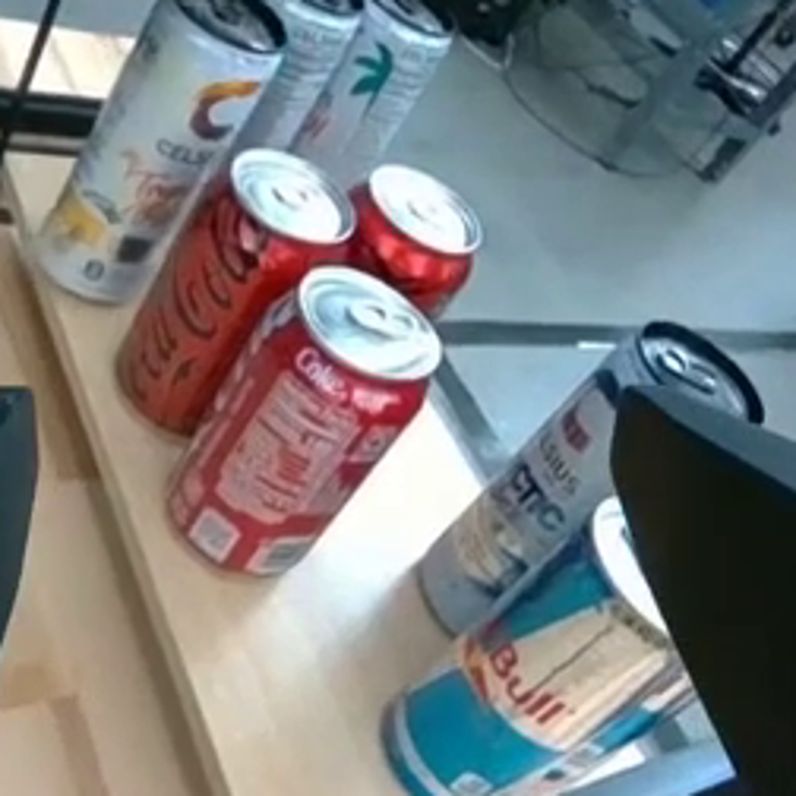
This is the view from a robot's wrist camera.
How long is the can seen at (326,386), as best you can tell? A rough figure will do.
Roughly 129 mm at its longest.
How far off is the silver canned beverage seen at (522,519) from the can seen at (326,386)? A rough figure will do.
approx 113 mm
For a two-finger grasp, how wide is the can seen at (326,386)? A rough figure will do.
My estimate is 62 mm.
which is deeper the silver canned beverage seen at (522,519) or the can seen at (326,386)
the silver canned beverage
